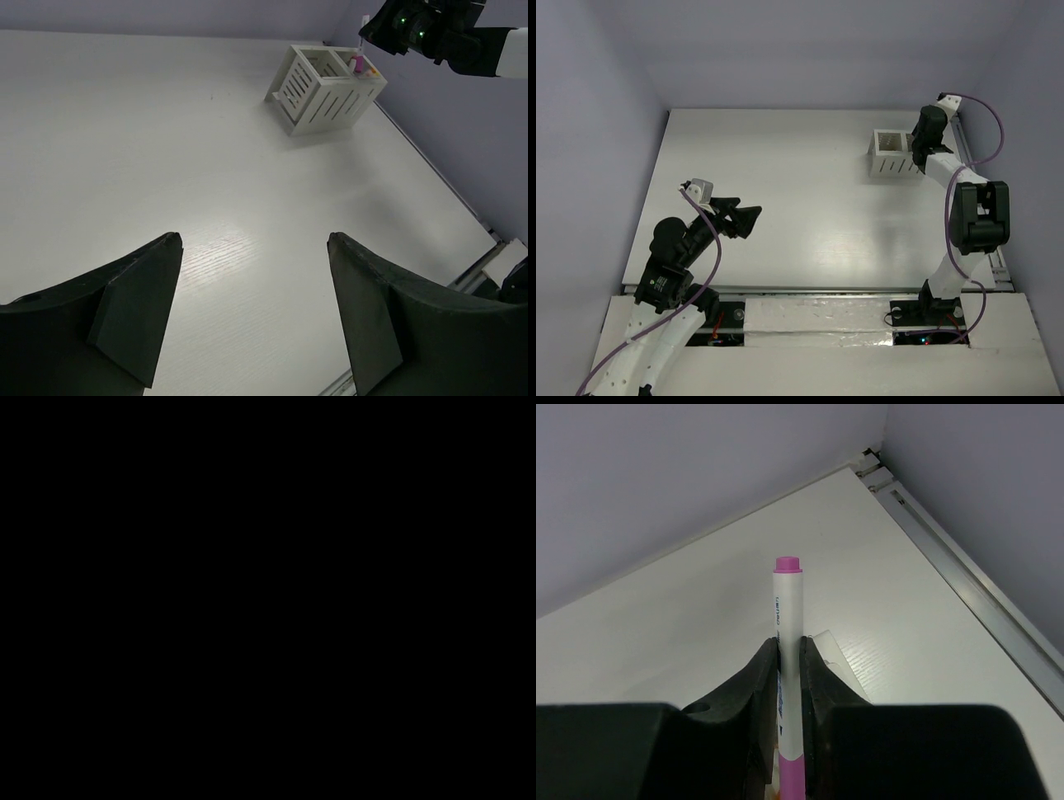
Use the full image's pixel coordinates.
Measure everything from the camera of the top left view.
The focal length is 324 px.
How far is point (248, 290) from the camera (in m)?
0.420
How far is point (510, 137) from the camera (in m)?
0.679
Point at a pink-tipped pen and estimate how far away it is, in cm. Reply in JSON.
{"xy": [360, 60], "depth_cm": 63.9}
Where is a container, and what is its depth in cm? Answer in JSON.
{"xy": [318, 107], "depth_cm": 58.6}
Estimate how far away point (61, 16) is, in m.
0.549
